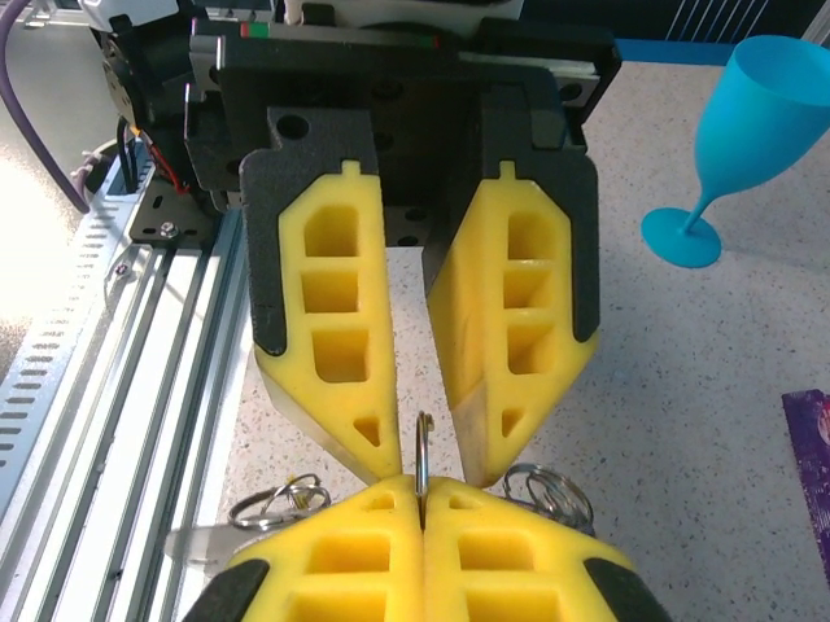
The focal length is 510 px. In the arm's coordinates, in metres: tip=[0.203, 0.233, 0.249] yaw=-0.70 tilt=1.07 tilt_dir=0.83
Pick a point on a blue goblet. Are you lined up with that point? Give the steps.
Blue goblet: pixel (765, 117)
Spot straight below the gripper: (388, 615)
Offset right in the image ≈ 0.235 m
Offset up in the image ≈ 0.272 m
Image right, in the arm's axes = (cos(yaw), sin(yaw)) = (cos(-0.70), sin(-0.70)) = (0.765, -0.644)
Image up, in the arm's axes = (-sin(yaw), cos(yaw)) = (0.644, 0.765)
Move = offset right × image right + offset up × image up = 0.235 × (0.765, -0.644) + 0.272 × (0.644, 0.765) = (0.355, 0.057) m
Goal = tip + move = (0.203, 0.233) + (0.355, 0.057) = (0.558, 0.290) m
Length of the move = √(0.355² + 0.057²) = 0.360 m
Lined up (within 0.02 m)? 0.360 ≥ 0.02, so no
